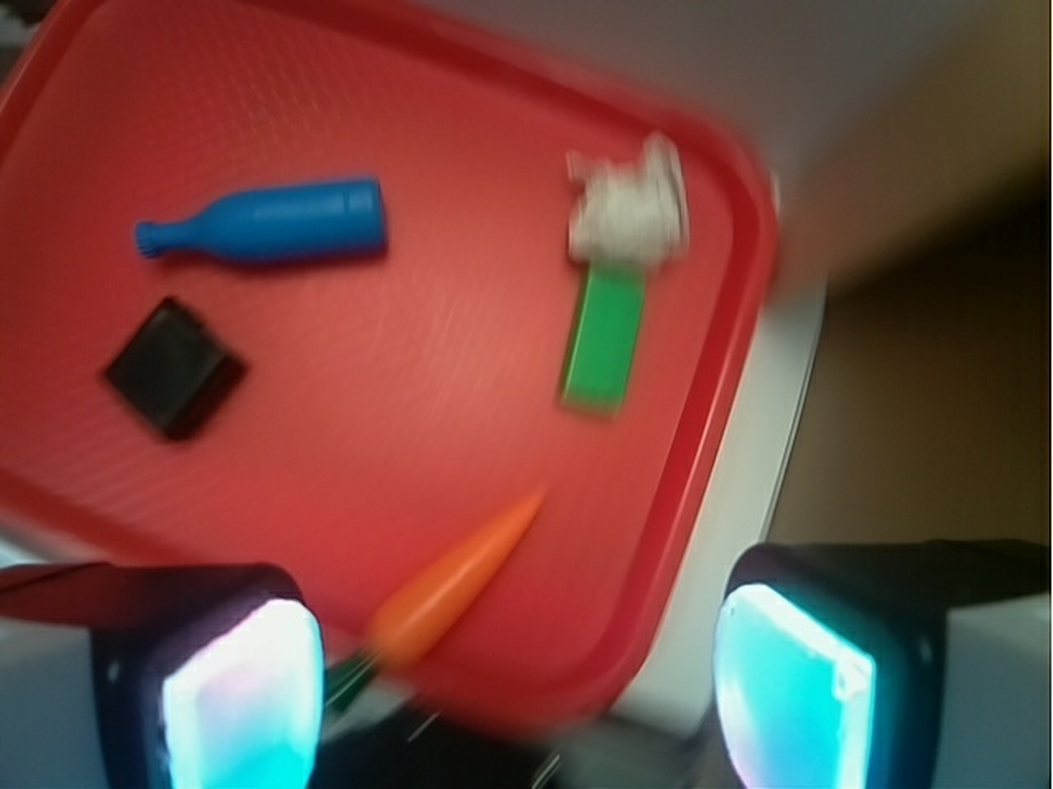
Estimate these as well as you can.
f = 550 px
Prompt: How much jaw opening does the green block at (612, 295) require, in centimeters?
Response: 3.1 cm

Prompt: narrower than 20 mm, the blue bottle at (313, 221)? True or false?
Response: false

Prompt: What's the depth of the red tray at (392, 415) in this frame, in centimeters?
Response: 26.5 cm

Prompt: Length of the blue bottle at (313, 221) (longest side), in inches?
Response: 4.5 in

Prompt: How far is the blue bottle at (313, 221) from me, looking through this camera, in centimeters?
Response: 24.5 cm

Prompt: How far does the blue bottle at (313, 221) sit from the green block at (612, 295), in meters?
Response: 0.145 m

